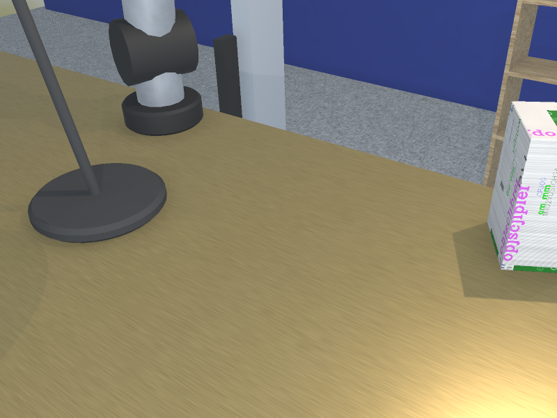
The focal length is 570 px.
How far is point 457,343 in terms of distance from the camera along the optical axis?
1.499 feet

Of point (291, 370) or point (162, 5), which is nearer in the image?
point (291, 370)

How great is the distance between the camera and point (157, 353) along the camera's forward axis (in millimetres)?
458

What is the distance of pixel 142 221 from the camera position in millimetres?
603

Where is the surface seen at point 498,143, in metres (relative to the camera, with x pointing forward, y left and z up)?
(2.022, -0.785, 0.232)

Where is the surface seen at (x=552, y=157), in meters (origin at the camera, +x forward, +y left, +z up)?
(0.464, -0.224, 0.042)

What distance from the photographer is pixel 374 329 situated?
47.2 cm

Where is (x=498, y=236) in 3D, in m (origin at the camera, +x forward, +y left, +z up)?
(0.545, -0.211, -0.026)

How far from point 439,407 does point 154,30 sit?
0.573 m

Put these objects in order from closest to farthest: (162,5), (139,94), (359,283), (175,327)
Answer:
(175,327)
(359,283)
(162,5)
(139,94)

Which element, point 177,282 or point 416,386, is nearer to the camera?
point 416,386

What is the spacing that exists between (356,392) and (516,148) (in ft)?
0.836

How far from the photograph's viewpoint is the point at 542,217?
0.495m

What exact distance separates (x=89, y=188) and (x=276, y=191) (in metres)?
0.210

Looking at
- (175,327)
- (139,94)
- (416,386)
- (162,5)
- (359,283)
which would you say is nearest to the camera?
(416,386)

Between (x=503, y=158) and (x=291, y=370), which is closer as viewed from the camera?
(x=291, y=370)

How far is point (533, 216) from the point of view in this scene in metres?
0.496

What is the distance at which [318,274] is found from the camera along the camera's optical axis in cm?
53.5

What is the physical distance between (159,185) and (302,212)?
0.166 metres

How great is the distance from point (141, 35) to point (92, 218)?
0.902 feet

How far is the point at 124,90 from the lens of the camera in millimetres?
953

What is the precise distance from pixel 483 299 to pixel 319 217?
192mm

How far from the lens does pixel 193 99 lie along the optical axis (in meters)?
0.819
